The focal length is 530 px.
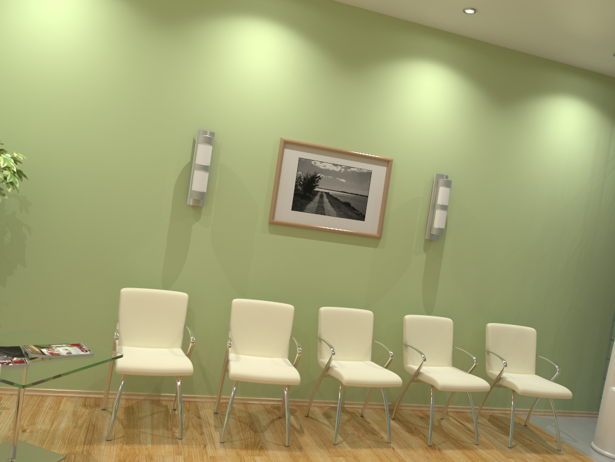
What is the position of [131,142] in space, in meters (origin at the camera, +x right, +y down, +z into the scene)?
(-1.31, -0.66, 3.98)

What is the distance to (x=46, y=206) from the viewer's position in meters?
3.84

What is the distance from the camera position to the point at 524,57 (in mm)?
4875

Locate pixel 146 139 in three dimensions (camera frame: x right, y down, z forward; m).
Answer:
(-1.21, -0.68, 4.00)

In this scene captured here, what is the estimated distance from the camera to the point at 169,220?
4090 mm

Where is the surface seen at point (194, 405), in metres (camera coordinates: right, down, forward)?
(-0.88, 1.36, 4.15)

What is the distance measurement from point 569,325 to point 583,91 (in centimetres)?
227

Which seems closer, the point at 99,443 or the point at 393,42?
the point at 99,443

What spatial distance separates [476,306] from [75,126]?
12.2 ft

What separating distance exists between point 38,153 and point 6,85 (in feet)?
1.64

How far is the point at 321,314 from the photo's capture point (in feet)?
14.0

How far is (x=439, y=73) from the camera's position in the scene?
4.65 m

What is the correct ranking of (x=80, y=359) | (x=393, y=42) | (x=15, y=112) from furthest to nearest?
1. (x=393, y=42)
2. (x=15, y=112)
3. (x=80, y=359)

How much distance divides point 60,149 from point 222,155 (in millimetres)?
1164

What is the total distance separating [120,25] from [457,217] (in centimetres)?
318

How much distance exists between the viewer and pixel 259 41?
4188mm

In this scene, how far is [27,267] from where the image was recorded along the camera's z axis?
3834 mm

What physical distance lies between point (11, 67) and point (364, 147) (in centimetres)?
270

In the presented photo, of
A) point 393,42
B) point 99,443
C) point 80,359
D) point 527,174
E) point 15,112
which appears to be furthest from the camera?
point 527,174

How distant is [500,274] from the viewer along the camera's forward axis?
16.3 ft

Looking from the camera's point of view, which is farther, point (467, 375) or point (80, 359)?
point (467, 375)

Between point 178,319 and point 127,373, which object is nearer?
point 127,373

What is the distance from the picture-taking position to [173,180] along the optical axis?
408cm
